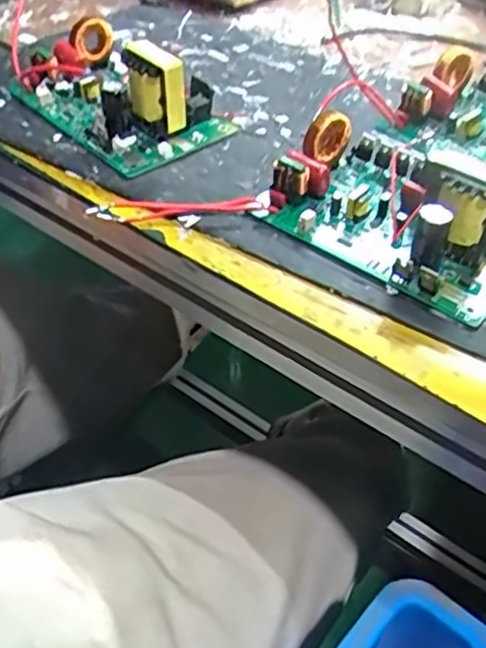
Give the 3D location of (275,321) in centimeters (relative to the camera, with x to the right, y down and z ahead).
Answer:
(1.7, -0.1, 36.3)

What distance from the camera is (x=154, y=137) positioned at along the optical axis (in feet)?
1.479

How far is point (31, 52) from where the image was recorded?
0.548 m

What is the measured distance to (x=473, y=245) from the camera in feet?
1.142

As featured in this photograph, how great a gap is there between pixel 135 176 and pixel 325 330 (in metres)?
0.175

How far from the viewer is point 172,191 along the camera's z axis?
42.2cm

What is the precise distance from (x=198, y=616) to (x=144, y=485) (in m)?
0.110

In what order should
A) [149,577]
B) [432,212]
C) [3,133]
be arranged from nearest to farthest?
[432,212] → [149,577] → [3,133]

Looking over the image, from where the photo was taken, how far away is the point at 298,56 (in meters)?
0.559

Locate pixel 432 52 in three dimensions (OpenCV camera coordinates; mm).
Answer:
(151, -216, 537)

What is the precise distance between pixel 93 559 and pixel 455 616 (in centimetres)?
19.9

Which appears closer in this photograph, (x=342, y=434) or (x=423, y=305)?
(x=423, y=305)

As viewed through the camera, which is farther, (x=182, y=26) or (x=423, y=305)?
(x=182, y=26)

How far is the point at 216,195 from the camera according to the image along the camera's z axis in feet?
1.378

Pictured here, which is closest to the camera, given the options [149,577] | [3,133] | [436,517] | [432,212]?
[432,212]

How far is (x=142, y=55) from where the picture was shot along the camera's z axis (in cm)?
44.3

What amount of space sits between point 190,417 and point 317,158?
881 millimetres

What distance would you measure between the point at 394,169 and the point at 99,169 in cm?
18.5

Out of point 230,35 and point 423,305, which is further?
point 230,35

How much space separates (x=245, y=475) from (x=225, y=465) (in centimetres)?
1.9

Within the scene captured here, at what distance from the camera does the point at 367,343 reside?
1.076 ft

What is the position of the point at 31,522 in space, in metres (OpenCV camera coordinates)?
(-0.119, 0.112, 0.388)

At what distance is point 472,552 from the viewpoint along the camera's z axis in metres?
0.855
